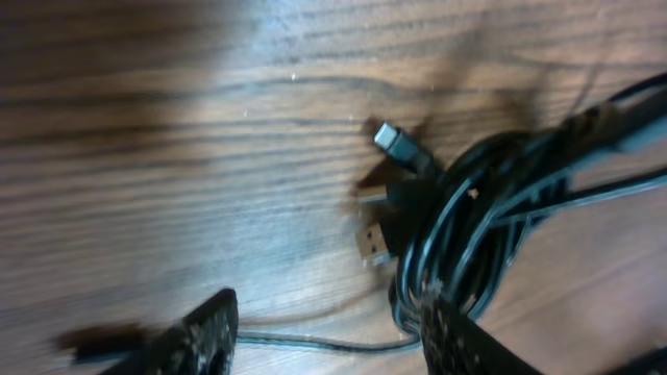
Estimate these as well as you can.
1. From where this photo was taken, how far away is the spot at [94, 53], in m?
0.089 m, roughly.
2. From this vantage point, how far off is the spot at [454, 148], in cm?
14.9 cm from the camera.
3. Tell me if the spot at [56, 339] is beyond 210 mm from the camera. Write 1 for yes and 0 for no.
0
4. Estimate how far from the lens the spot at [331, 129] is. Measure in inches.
Looks like 4.9 in.
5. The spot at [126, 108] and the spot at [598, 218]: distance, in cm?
approx 27.2 cm
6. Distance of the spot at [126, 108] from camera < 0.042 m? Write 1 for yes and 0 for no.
0
